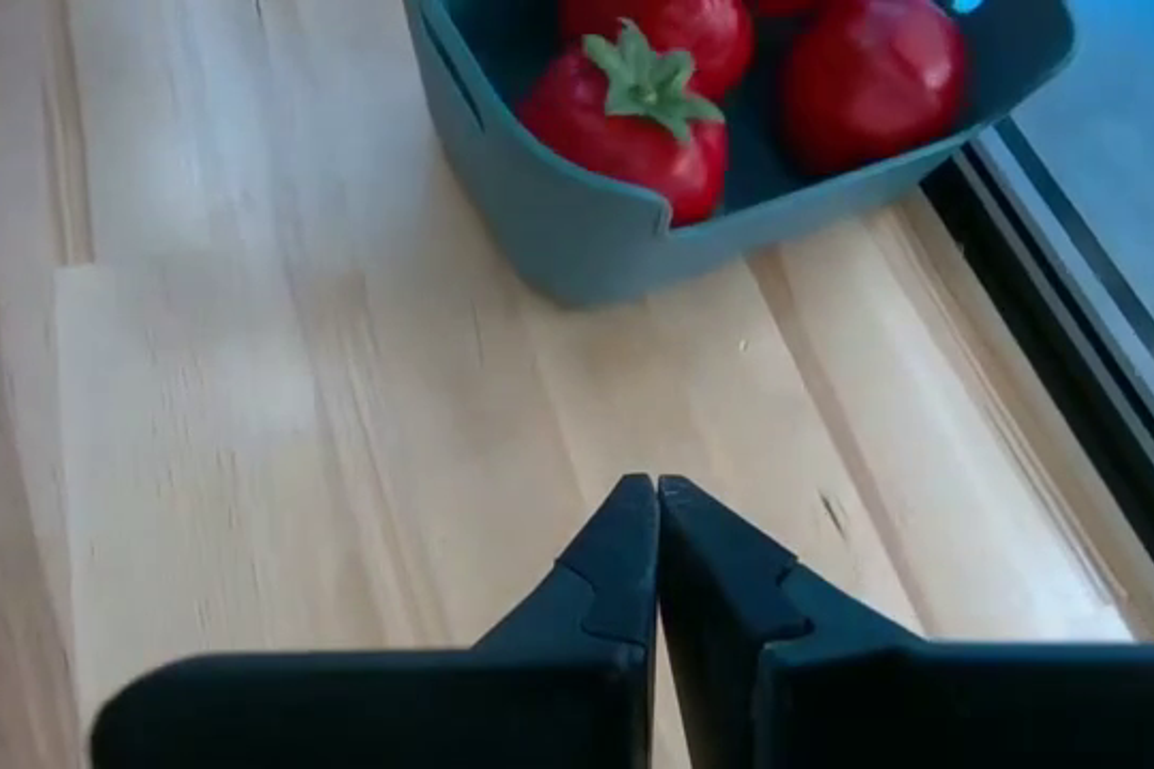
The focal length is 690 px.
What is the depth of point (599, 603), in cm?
6.5
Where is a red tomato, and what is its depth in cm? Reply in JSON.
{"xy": [875, 73], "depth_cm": 23.2}
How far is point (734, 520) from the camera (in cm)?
8.7
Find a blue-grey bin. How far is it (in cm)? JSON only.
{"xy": [584, 236], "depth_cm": 19.4}
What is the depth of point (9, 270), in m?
0.205
